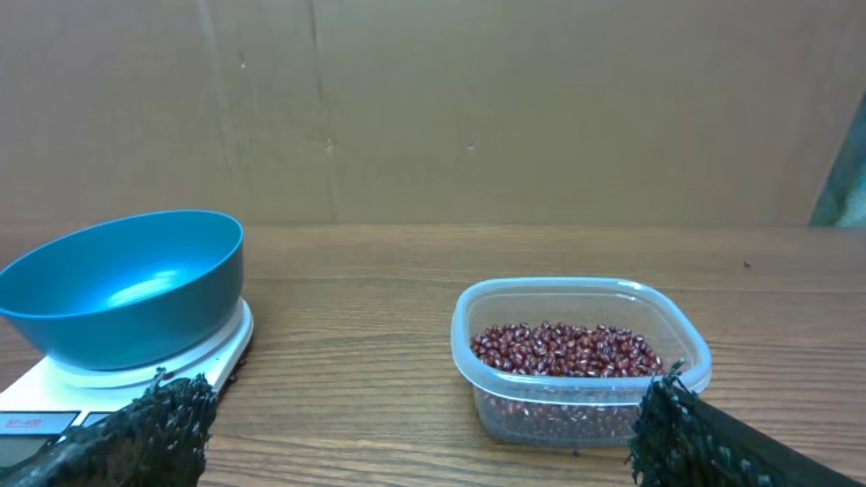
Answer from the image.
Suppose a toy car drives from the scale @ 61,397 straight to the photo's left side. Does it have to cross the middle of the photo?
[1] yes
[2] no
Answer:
2
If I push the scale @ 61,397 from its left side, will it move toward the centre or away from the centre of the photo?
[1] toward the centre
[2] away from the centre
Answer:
1
